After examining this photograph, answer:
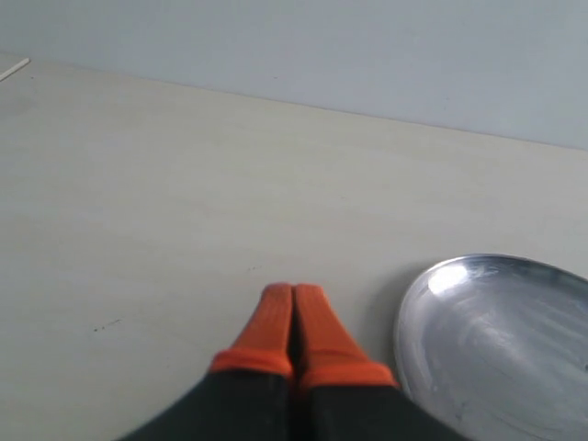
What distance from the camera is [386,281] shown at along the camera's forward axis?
1.272 feet

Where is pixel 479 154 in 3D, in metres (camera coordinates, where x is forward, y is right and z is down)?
(0.617, 0.254, -0.061)

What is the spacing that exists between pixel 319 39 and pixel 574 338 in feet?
1.481

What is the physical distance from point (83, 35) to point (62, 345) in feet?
1.556

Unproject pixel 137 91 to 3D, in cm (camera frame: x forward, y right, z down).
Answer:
(60.7, -20.7, -14.5)

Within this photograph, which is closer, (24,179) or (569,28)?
(24,179)

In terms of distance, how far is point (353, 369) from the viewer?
78 millimetres

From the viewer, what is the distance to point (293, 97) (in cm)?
66.3

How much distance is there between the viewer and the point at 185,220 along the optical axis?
1.349 feet

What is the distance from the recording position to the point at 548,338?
36.2cm

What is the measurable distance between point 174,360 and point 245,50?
1.476 feet

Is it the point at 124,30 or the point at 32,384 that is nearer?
the point at 32,384

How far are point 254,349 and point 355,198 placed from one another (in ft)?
1.337

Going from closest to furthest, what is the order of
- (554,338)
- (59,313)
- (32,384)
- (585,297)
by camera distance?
(32,384) < (59,313) < (554,338) < (585,297)

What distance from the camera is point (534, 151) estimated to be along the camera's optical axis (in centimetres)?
65.2

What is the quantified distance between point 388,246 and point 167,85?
15.51 inches

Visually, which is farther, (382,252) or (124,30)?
(124,30)

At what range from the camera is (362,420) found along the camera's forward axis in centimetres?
6.3

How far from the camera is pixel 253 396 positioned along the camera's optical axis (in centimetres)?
6.9

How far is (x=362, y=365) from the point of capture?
80mm

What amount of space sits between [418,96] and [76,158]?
18.00 inches

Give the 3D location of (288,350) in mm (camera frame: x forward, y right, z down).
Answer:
(90, -1, 30)

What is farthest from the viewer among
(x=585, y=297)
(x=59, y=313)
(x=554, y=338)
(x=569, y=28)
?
(x=569, y=28)
